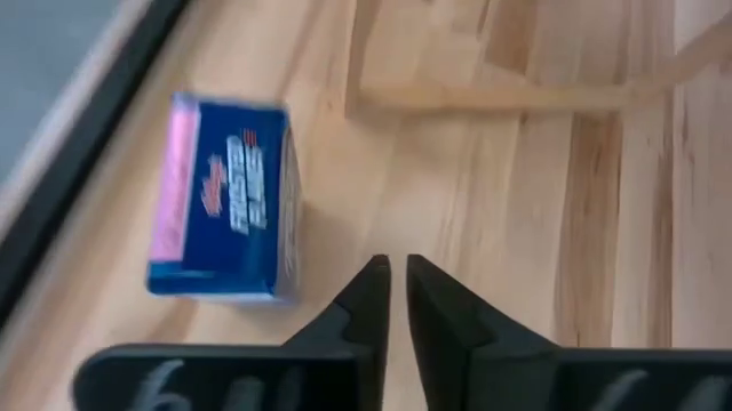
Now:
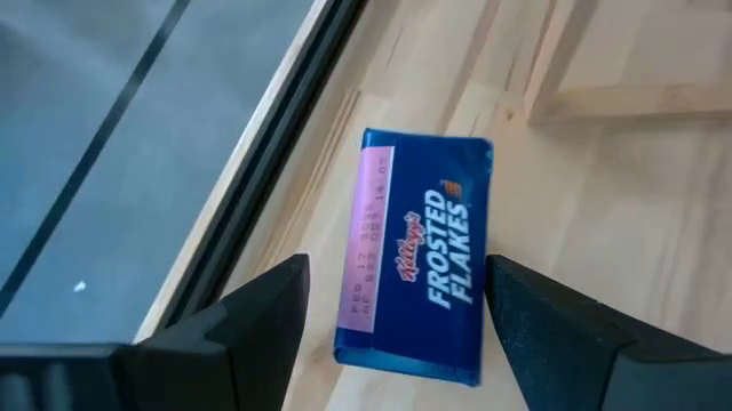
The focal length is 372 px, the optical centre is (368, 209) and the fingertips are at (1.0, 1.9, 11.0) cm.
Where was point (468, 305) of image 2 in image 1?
[262, 229]
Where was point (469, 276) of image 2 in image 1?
[263, 205]
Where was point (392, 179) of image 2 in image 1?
[199, 135]
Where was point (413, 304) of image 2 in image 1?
[221, 233]
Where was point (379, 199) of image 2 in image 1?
[186, 150]
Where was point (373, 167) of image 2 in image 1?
[182, 126]
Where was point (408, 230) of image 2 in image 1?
[212, 170]
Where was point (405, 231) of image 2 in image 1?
[209, 171]
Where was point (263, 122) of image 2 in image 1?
[82, 102]
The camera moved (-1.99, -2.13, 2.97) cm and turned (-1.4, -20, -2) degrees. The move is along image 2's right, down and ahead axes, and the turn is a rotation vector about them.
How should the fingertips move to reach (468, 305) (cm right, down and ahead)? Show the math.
Match in image 1: (262, 229)
Lens distortion: small
With the camera's turn undone = (262, 229) rotated by (1.4, 20, 2) degrees = (394, 218)
Shift in y = 218 − 305 = -87 px
Pixels from centre = 218 − 209 = 9 px
Depth = (focal length × move down − pixels from centre × move ahead) / shift = (372 × (-2.13) − 9 × 2.97) / (-87) = (-792.36 − 26.73) / (-87) = -819.09 / (-87) = 9.4 cm
Right of the camera = (x − centre x) × depth / focal length = (468 − 368) × 9.4 / 372 = 2.5 cm
Down from the camera = (y − centre y) × depth / focal length = (305 − 209) × 9.4 / 372 = 2.4 cm
From the fingertips = (right, down, depth) − fingertips = (2.5, 2.4, 9.4) − (1.0, 1.9, 11.0) = (1.5, 0.5, -1.6) cm
Would closing now pinch that exact spot? yes
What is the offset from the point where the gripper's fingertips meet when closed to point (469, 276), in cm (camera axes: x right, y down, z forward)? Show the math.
Match in image 1: (263, 205)
Lens distortion: small
With the camera's turn undone = (263, 205) rotated by (1.4, 20, 2) degrees = (396, 195)
Shift in y = 195 − 276 = -81 px
Pixels from centre = 195 − 209 = -14 px
Depth = (focal length × move down − pixels from centre × move ahead) / shift = (372 × (-2.13) − (-14) × 2.97) / (-81) = (-792.36 − (-41.58)) / (-81) = -750.78 / (-81) = 9.3 cm
Right of the camera = (x − centre x) × depth / focal length = (469 − 368) × 9.3 / 372 = 2.5 cm
Down from the camera = (y − centre y) × depth / focal length = (276 − 209) × 9.3 / 372 = 1.7 cm
From the fingertips = (right, down, depth) − fingertips = (2.5, 1.7, 9.3) − (1.0, 1.9, 11.0) = (1.5, -0.2, -1.7) cm
Would closing now pinch that exact spot? yes
